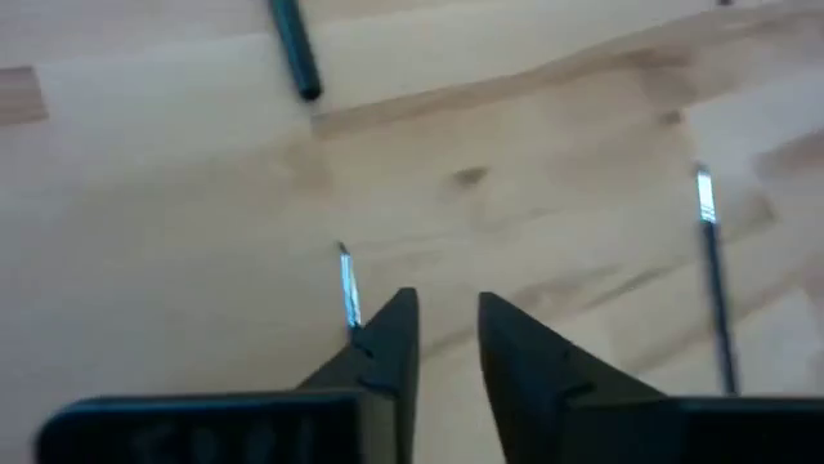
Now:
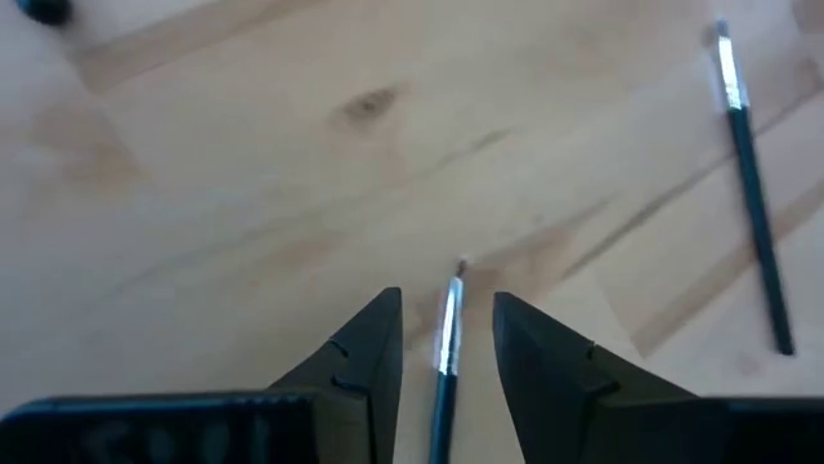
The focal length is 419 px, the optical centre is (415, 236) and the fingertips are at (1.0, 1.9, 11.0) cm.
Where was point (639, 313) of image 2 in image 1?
[632, 348]
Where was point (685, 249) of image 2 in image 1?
[665, 313]
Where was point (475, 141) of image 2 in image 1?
[531, 211]
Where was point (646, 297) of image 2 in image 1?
[635, 338]
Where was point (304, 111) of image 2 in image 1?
[430, 173]
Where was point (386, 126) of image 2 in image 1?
[477, 191]
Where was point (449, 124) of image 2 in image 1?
[516, 197]
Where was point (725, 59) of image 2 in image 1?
[702, 188]
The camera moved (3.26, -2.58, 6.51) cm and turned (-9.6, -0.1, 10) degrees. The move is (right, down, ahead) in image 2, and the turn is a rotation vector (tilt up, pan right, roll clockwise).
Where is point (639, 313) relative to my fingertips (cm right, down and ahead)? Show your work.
Same point in image 1: (632, 348)
Lens distortion: small
With the camera's turn undone = (632, 348) rotated by (9.6, 0.1, -10) degrees = (638, 238)
Disparity in y = 238 - 313 = -75 px
Pixels from centre = 238 - 236 = 2 px
Depth = (focal length * move down - pixels from centre * move ahead) / disparity = (419 * (-2.58) - 2 * 6.51) / (-75) = (-1081.02 - 13.02) / (-75) = -1094.04 / (-75) = 14.6 cm
Right of the camera = (x - centre x) * depth / focal length = (639 - 415) * 14.6 / 419 = 7.8 cm
Down from the camera = (y - centre y) * depth / focal length = (313 - 236) * 14.6 / 419 = 2.7 cm
From the fingertips = (right, down, depth) - fingertips = (7.8, 2.7, 14.6) - (1.0, 1.9, 11.0) = (6.8, 0.8, 3.6) cm
Between the fingers? no
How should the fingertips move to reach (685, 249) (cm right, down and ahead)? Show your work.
Same point in image 1: (665, 313)
Lens distortion: small
With the camera's turn undone = (665, 313) rotated by (9.6, 0.1, -10) degrees = (667, 198)
Disparity in y = 198 - 249 = -51 px
Pixels from centre = 198 - 236 = -38 px
Depth = (focal length * move down - pixels from centre * move ahead) / disparity = (419 * (-2.58) - (-38) * 6.51) / (-51) = (-1081.02 - (-247.38)) / (-51) = -833.64 / (-51) = 16.3 cm
Right of the camera = (x - centre x) * depth / focal length = (685 - 415) * 16.3 / 419 = 10.5 cm
Down from the camera = (y - centre y) * depth / focal length = (249 - 236) * 16.3 / 419 = 0.5 cm
From the fingertips = (right, down, depth) - fingertips = (10.5, 0.5, 16.3) - (1.0, 1.9, 11.0) = (9.5, -1.4, 5.3) cm
Between the fingers? no
